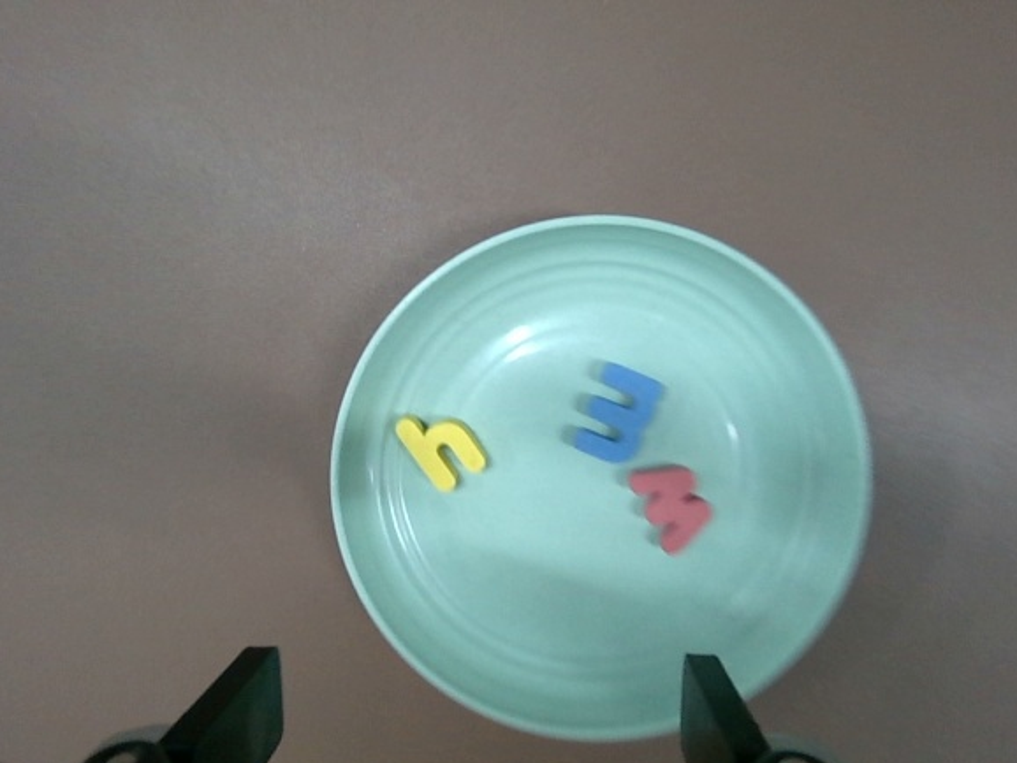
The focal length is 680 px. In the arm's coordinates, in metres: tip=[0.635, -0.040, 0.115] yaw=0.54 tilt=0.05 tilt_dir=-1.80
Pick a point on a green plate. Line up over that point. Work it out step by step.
Green plate: at (526, 589)
Where the gripper would land: (511, 545)
Error right in the image: about 0.006 m
Error up in the image: about -0.019 m
Image right, in the arm's axes = (cos(yaw), sin(yaw)) = (cos(0.54), sin(0.54)) = (0.858, 0.514)
Image up, in the arm's axes = (-sin(yaw), cos(yaw)) = (-0.514, 0.858)
Move = error right * image right + error up * image up = 0.006 * (0.858, 0.514) + (-0.019) * (-0.514, 0.858) = (0.015, -0.013) m
Target = tip + move = (0.635, -0.040) + (0.015, -0.013) = (0.650, -0.053) m
Length of the move = sqrt(0.015^2 + (-0.013)^2) = 0.01985 m
Lined up already (within 0.02 m)? 0.01985 < 0.02, so yes
